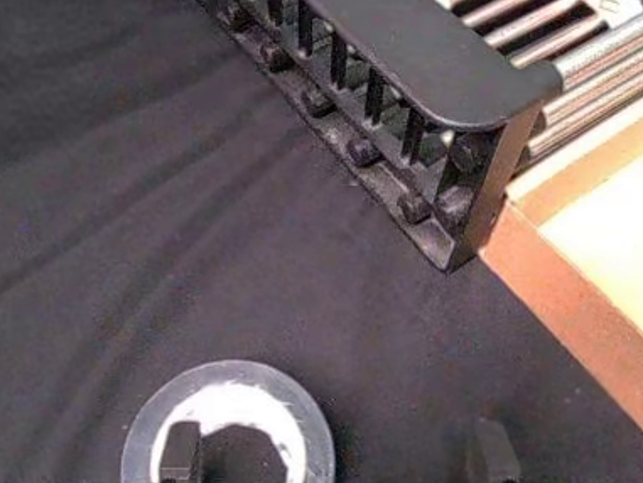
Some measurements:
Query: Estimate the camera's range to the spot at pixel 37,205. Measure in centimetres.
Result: Approx. 25.9 centimetres
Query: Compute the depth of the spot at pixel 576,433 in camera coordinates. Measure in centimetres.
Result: Approx. 21.2 centimetres
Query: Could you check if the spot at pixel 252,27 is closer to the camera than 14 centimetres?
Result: Nope
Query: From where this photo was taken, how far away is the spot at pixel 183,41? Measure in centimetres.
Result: Approx. 30.9 centimetres
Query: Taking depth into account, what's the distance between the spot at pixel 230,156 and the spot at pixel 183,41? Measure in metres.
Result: Approx. 0.074 metres
